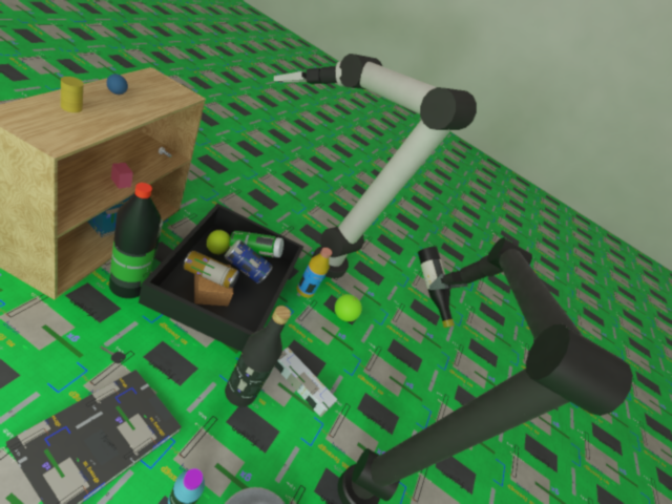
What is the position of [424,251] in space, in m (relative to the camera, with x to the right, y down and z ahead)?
(0.258, -0.002, 1.226)

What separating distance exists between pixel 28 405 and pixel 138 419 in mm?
193

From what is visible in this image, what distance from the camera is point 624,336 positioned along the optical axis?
1925 millimetres

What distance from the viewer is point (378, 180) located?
3.825 ft

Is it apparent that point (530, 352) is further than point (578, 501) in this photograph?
No

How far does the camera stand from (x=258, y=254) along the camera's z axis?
1.191 m

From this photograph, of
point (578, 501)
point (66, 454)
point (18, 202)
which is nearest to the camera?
point (66, 454)

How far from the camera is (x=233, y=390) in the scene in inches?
36.23

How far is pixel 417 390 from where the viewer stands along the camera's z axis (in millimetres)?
1197

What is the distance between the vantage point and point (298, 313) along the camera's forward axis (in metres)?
1.220

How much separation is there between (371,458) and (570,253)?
6.577 feet

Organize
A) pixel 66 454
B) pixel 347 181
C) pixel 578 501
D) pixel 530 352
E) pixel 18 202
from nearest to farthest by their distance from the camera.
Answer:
pixel 530 352, pixel 66 454, pixel 18 202, pixel 578 501, pixel 347 181

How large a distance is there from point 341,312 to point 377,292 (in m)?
0.239

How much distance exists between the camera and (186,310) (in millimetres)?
1007

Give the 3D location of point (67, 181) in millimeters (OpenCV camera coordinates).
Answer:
(-608, -161, 954)

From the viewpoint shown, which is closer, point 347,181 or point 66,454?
point 66,454

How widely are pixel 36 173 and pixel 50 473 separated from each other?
519 millimetres

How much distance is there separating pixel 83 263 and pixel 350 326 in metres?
0.731

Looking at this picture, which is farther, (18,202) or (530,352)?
(18,202)

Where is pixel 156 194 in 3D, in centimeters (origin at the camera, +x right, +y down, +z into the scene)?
(-55.7, -17.8, 130.9)

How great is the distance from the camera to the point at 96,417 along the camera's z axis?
0.802 meters

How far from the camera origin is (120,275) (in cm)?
97.6

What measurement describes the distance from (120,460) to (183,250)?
1.768ft
